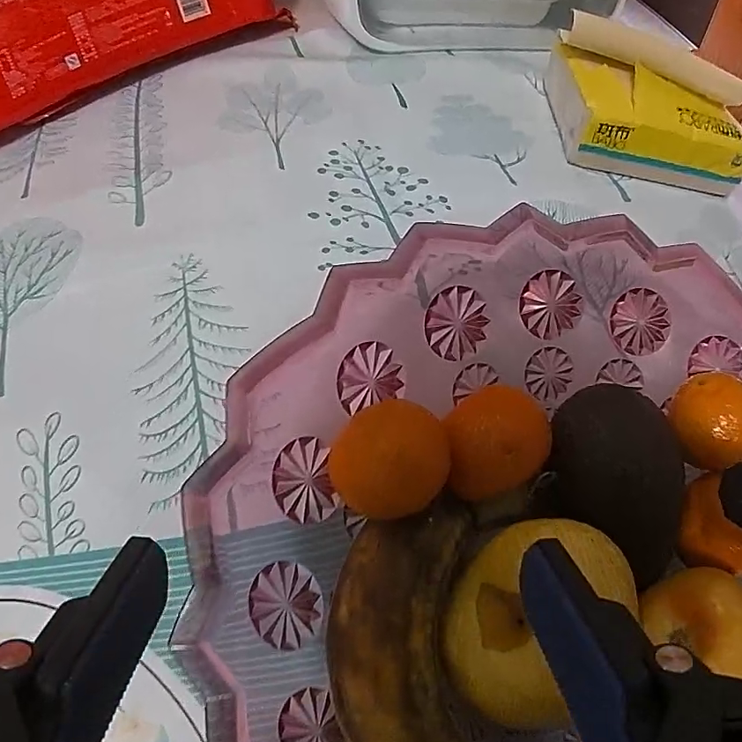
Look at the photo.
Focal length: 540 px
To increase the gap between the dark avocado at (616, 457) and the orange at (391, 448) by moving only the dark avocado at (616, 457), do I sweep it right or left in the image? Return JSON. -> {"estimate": "right"}
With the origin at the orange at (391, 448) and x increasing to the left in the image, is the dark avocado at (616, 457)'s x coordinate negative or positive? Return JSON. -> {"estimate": "negative"}
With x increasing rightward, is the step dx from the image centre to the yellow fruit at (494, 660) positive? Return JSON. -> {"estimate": "yes"}
